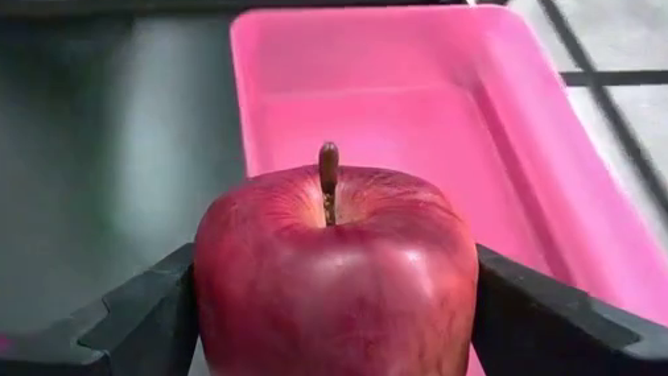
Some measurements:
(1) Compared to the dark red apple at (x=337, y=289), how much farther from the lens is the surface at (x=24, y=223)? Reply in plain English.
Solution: by 15.7 cm
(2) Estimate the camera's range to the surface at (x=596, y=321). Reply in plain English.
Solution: Roughly 7.0 cm from the viewpoint.
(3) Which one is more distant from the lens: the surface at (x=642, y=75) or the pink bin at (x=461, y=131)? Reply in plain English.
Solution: The surface at (x=642, y=75).
